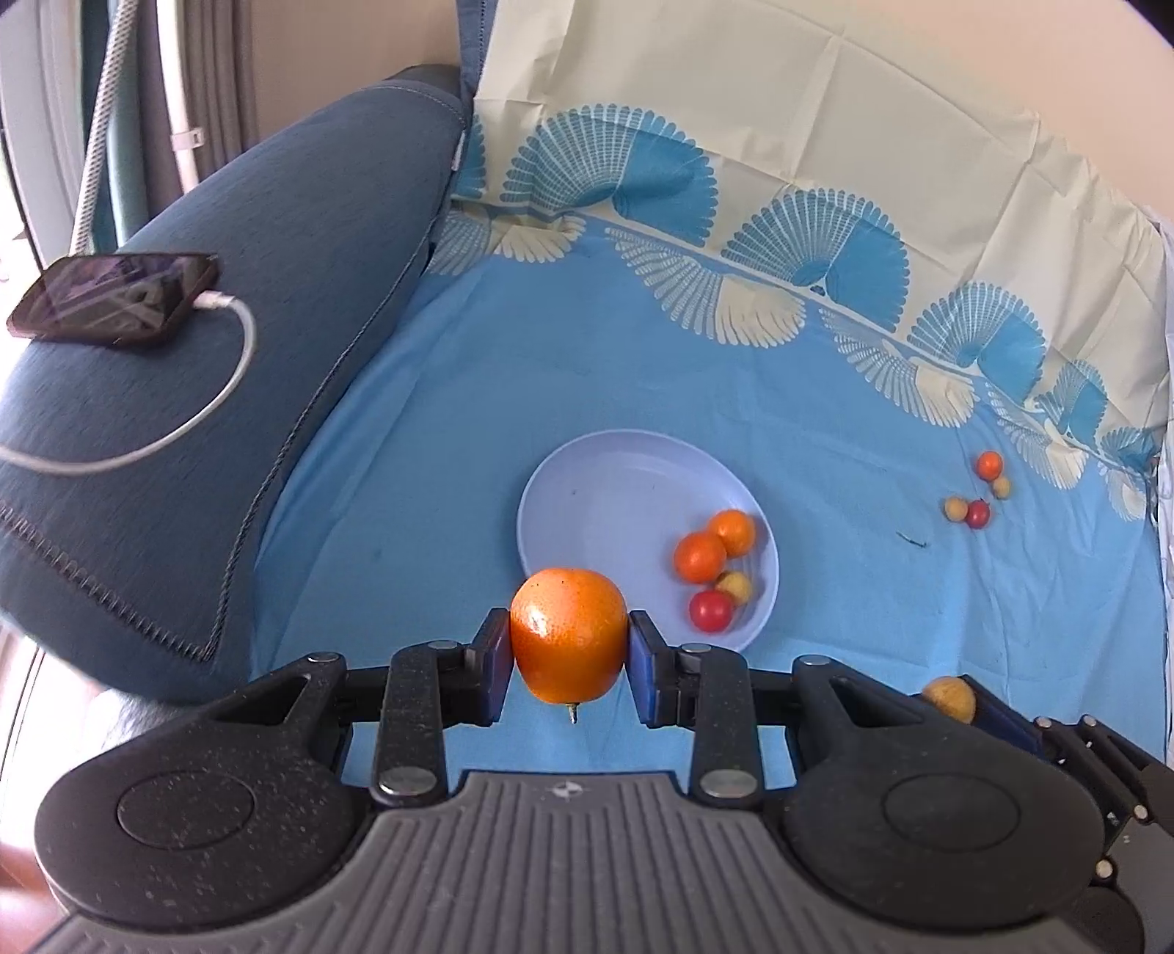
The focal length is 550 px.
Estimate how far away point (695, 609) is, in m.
0.36
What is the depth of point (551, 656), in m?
0.13
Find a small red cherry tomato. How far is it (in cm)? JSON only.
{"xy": [710, 610], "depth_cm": 35.7}
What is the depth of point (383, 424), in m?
0.41
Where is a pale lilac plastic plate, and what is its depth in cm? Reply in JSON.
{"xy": [588, 485], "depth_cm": 41.7}
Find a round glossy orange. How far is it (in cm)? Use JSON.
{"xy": [569, 635], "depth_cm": 12.6}
